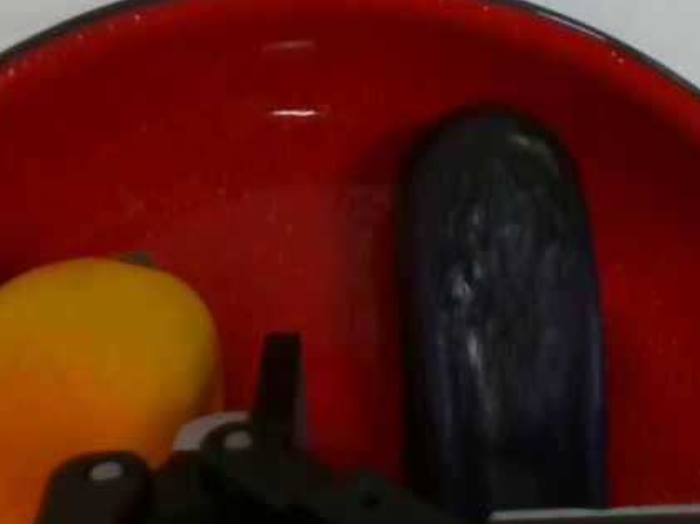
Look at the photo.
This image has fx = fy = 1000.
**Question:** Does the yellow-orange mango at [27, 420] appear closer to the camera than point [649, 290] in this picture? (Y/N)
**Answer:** Y

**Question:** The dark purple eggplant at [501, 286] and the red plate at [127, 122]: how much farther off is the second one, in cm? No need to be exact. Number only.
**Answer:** 3

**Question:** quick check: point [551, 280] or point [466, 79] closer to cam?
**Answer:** point [551, 280]

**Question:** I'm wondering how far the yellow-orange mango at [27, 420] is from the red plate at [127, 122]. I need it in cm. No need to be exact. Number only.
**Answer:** 8

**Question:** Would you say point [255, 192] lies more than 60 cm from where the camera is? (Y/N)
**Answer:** N

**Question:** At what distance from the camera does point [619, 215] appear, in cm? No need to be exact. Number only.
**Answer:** 23

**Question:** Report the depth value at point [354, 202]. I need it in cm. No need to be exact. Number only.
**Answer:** 24

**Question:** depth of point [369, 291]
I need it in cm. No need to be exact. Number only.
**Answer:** 24

